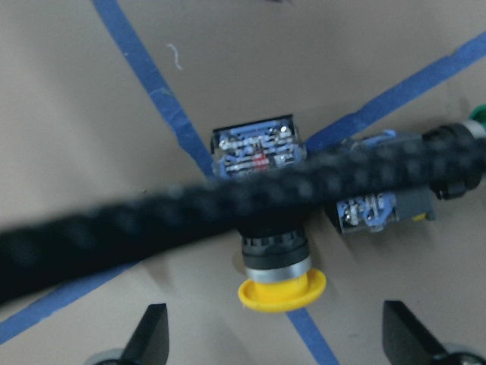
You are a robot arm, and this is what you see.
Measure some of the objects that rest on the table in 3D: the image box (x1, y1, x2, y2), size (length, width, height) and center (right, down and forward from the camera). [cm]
yellow push button switch: [238, 268, 327, 313], [3.8, 1.2, 3.3], [1.7, 4.5, 16.2] cm

